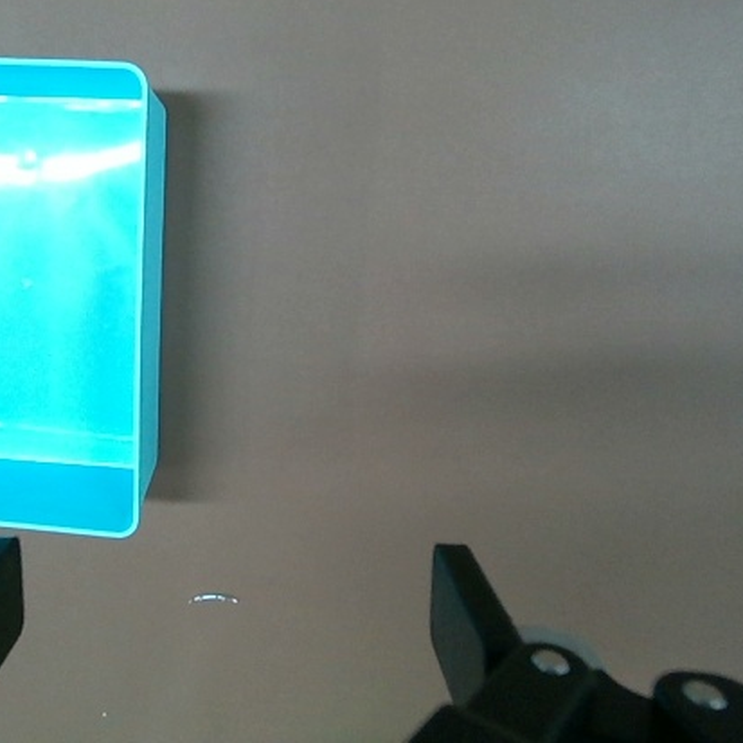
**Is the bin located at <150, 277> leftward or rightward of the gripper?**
left

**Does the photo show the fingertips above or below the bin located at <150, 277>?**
below

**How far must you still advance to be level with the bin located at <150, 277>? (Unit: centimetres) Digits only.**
35.3

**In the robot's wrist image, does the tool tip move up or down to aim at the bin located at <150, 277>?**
up

